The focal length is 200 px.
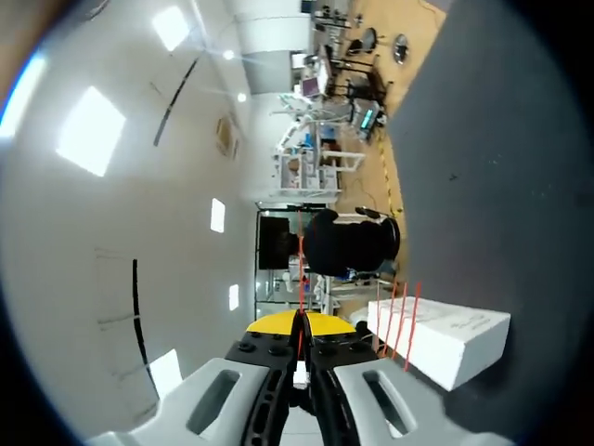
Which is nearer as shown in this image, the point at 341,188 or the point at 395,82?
the point at 395,82

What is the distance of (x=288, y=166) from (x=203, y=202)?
7.984 ft

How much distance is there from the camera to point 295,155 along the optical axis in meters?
4.763

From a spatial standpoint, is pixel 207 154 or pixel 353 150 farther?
pixel 353 150

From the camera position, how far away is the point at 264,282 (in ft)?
19.642

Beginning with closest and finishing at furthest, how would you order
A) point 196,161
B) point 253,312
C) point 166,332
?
point 166,332, point 196,161, point 253,312

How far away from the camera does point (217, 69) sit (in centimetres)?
258.0

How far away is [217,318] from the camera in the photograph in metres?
3.392

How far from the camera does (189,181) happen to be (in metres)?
2.501

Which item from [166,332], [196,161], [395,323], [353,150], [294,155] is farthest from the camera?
[294,155]

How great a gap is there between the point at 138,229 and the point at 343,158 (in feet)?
12.924

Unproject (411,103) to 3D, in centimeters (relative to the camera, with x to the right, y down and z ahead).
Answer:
(25.8, -29.0, 33.9)

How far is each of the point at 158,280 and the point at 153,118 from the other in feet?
6.081

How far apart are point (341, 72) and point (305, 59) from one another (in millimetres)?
1068

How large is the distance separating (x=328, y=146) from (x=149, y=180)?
3995mm

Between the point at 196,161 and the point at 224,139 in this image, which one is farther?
the point at 224,139

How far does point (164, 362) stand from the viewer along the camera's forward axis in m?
1.529

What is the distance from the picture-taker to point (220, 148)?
345.0 cm

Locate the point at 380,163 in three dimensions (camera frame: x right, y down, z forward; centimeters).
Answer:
(100.6, -80.0, 225.2)

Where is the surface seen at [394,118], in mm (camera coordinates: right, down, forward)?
(257, -299, 435)

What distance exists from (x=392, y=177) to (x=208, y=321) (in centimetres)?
368.7

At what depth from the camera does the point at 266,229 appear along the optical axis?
2.231 metres

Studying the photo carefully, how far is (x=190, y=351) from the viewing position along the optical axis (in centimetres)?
221.9
